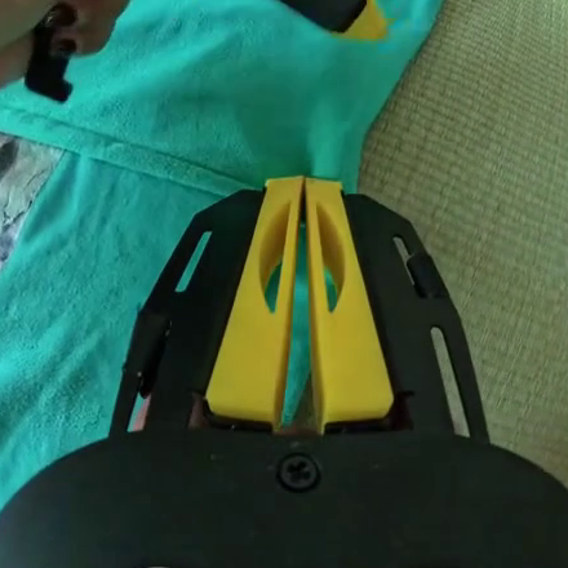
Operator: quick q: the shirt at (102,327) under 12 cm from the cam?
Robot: Nope.
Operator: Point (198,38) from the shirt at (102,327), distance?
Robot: The distance is about 20.9 cm.
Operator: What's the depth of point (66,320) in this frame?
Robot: I'd say 20.0 cm.
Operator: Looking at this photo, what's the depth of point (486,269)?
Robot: About 19.8 cm from the camera.
